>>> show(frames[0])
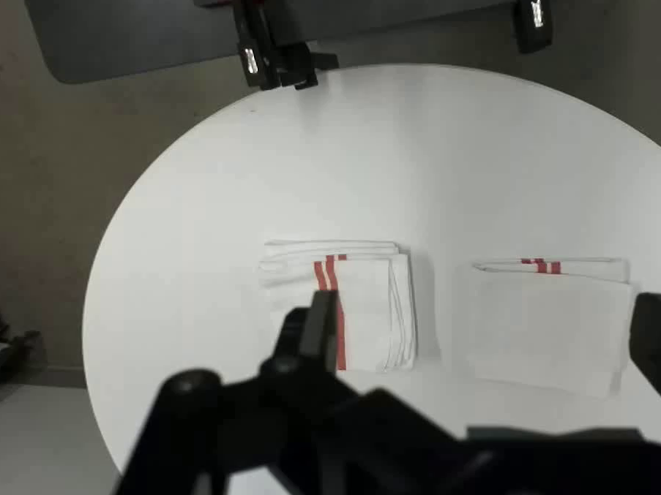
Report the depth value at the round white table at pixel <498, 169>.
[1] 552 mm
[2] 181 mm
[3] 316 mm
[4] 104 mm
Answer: 1
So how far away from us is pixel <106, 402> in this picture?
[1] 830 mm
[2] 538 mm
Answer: 1
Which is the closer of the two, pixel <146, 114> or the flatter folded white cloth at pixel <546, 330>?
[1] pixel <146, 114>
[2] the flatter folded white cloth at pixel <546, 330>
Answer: 2
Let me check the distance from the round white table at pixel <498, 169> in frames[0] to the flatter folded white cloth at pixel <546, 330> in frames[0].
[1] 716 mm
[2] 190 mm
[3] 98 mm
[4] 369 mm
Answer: 2
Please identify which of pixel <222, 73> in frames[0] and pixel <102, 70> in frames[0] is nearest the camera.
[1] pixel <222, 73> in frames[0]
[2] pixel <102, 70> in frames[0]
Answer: 2
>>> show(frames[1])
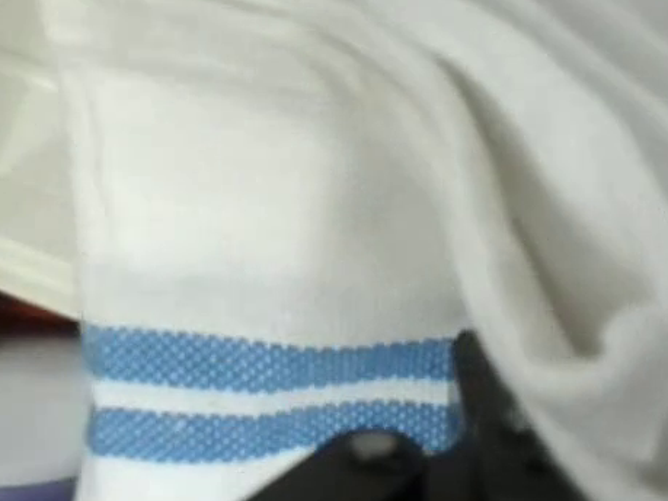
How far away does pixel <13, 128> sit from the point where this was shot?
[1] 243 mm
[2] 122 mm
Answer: 1
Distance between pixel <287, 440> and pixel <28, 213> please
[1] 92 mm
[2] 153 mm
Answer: 1
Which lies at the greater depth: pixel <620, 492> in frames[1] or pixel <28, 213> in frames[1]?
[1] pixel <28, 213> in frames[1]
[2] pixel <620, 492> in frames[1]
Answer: 1
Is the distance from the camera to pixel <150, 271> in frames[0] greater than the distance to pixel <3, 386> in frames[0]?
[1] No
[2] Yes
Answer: 1
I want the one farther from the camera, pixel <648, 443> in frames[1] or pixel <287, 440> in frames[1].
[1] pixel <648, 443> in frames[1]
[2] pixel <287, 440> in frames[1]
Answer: 2
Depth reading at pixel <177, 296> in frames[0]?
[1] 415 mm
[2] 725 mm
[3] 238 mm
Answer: 2
